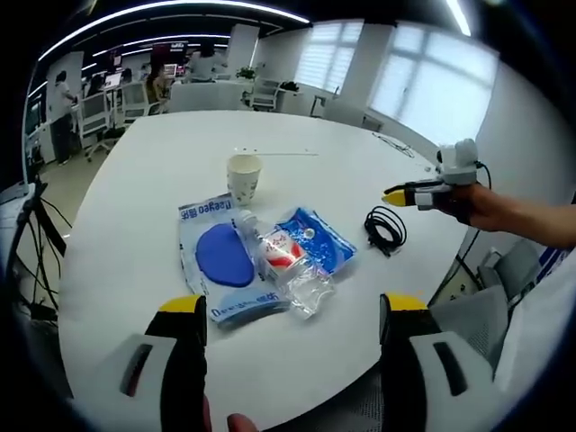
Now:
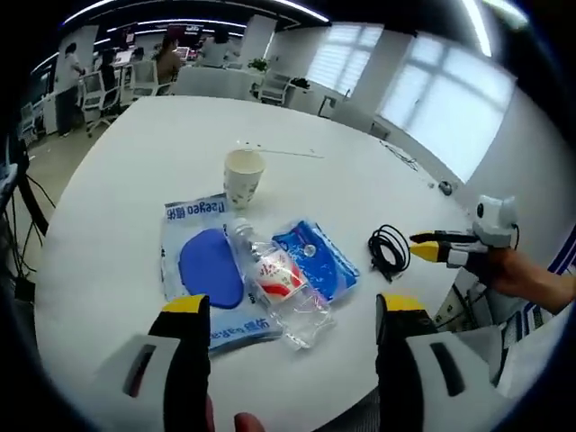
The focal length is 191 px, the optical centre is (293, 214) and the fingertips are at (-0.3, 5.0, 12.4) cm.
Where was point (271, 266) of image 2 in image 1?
[275, 244]
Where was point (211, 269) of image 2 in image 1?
[224, 255]
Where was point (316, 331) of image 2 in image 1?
[319, 297]
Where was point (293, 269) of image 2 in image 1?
[294, 246]
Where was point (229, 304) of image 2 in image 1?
[241, 282]
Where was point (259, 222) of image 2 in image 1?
[262, 213]
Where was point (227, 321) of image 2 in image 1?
[240, 297]
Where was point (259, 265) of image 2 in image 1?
[264, 244]
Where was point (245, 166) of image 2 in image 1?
[244, 167]
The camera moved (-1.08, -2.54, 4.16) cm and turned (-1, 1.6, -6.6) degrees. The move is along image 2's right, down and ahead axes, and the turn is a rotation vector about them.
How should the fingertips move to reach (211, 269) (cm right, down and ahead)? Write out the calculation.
Same point in image 1: (224, 255)
Lens distortion: too large to triangulate
Depth by eye ~ 21.2 cm
Right of the camera ~ -10.0 cm
Down from the camera ~ 6.8 cm
From the fingertips = (right, down, depth) - fingertips = (-10.0, 6.8, 21.2) - (-0.3, 5.0, 12.4) = (-9.7, 1.8, 8.8) cm
Between the fingers? no
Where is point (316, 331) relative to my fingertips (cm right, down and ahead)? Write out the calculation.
Same point in image 1: (319, 297)
Lens distortion: too large to triangulate
Depth by eye ~ 18.7 cm
Right of the camera ~ 2.6 cm
Down from the camera ~ 13.4 cm
From the fingertips = (right, down, depth) - fingertips = (2.6, 13.4, 18.7) - (-0.3, 5.0, 12.4) = (2.9, 8.4, 6.3) cm
Between the fingers? no
